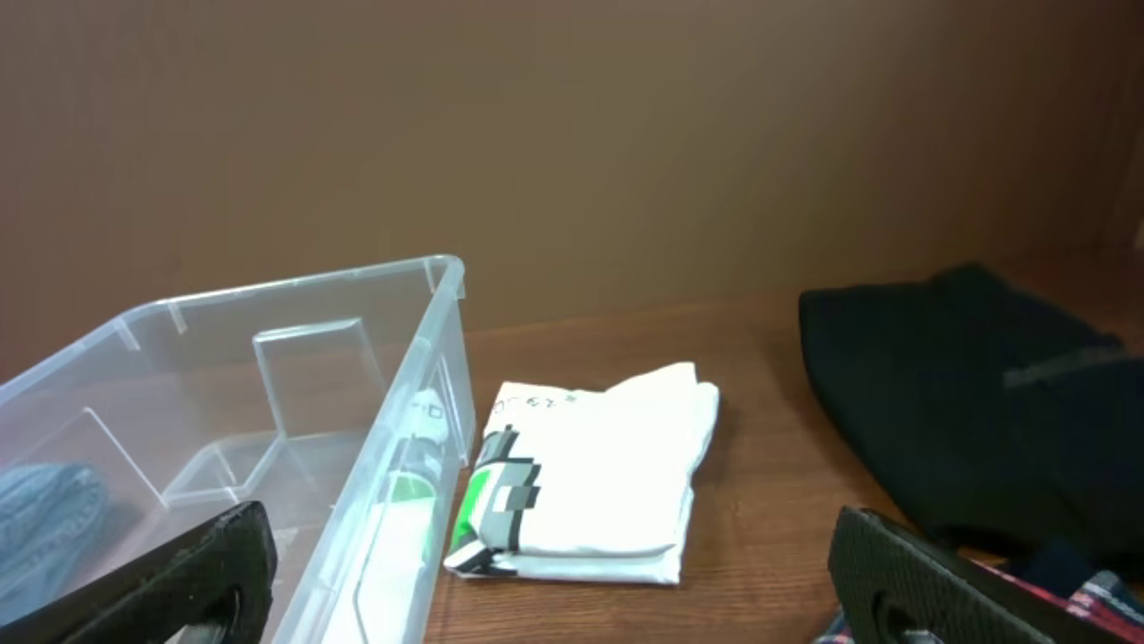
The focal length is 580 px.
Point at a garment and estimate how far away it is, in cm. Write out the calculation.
Position in the image: (578, 494)
Endpoints: (477, 465), (691, 474)
Apparent size = √((691 − 477)² + (474 − 465)²) = 214 px
Actual size ≈ 13.3 cm
Distance from the camera = focal length × actual size ÷ apparent size = 580 × 13.3 ÷ 214 = 36.0 cm
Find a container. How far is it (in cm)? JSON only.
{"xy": [276, 392], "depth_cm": 48.2}
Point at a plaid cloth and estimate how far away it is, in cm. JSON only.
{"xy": [1101, 601], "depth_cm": 21.9}
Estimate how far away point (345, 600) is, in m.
0.21
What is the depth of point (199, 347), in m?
0.47
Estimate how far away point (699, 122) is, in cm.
53.2
